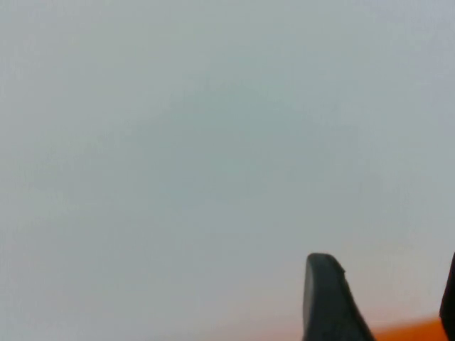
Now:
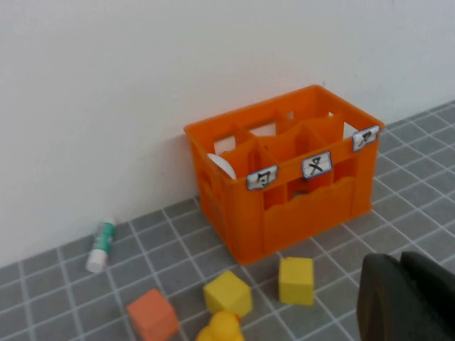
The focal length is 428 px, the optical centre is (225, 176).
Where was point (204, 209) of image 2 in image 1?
out of view
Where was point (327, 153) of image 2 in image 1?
out of view
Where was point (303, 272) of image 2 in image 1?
out of view
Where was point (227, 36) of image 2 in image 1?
[302, 210]
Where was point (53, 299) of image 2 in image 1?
out of view
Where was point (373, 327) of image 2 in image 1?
on the gripper
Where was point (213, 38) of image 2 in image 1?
[279, 211]
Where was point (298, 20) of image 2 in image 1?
[425, 198]
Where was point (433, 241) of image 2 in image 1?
out of view
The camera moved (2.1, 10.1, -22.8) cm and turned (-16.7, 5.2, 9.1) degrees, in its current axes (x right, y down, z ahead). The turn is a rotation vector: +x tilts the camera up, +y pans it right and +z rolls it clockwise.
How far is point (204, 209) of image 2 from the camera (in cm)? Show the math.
Match in image 1: out of view, so can't triangulate
Estimated depth ≈ 58.4 cm
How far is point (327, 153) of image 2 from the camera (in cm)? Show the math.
Match in image 1: out of view, so can't triangulate
Estimated depth ≈ 47.3 cm
